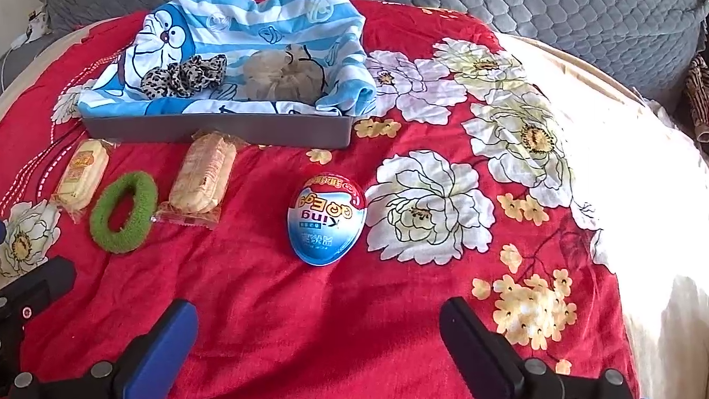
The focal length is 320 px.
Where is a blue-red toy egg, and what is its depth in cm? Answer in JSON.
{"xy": [327, 218], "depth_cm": 20.1}
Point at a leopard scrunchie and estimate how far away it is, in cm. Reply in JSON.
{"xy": [184, 74], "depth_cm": 31.3}
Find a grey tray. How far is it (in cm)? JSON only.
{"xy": [280, 130], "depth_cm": 27.1}
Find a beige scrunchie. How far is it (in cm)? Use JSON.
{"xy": [280, 76], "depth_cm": 29.3}
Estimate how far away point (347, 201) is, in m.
0.208
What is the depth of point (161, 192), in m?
0.253
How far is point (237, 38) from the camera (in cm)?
39.9
